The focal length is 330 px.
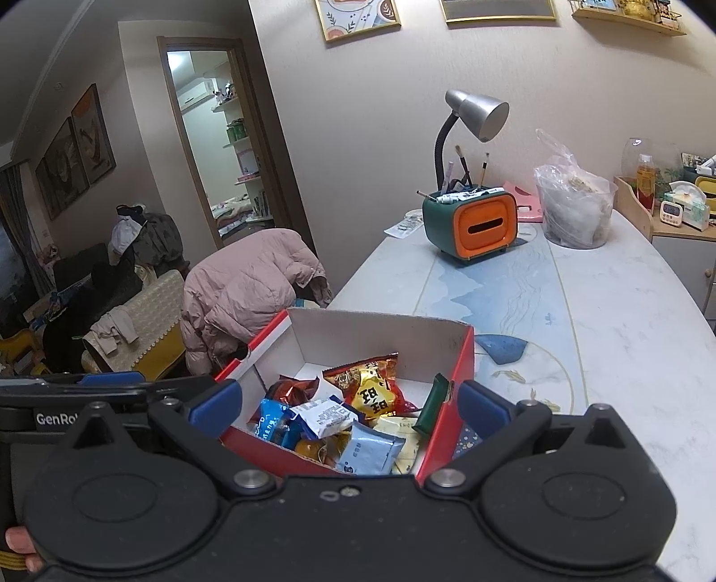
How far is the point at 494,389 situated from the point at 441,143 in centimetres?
78.3

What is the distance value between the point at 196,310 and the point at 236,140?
2.384 meters

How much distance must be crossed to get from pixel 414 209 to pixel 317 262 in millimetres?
424

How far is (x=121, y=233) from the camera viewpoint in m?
1.706

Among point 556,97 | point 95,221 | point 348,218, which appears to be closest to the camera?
point 556,97

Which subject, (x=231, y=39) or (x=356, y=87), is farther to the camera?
(x=231, y=39)

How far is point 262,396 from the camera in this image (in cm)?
46.4

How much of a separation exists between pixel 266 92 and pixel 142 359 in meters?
2.270

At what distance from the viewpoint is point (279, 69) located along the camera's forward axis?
1091 millimetres

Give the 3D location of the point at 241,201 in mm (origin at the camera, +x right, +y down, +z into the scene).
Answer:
(-1367, -1287, 3864)

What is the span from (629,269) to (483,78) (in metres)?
0.771

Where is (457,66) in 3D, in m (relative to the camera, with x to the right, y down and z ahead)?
(0.358, -0.807, 0.879)

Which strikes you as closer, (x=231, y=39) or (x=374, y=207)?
(x=374, y=207)

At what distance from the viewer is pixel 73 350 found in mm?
1512

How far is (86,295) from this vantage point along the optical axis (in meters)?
1.651

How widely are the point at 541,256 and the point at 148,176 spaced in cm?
209.3

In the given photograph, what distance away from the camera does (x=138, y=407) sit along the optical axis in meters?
0.126

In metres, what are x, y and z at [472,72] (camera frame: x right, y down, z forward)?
(0.408, -0.784, 0.869)

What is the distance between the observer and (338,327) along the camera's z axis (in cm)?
48.1

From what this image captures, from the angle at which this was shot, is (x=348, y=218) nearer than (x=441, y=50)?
No

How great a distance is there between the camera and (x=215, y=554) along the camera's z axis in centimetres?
3.6

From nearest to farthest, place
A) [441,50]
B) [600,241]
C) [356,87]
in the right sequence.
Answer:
[600,241], [441,50], [356,87]

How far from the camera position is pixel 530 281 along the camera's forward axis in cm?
61.1
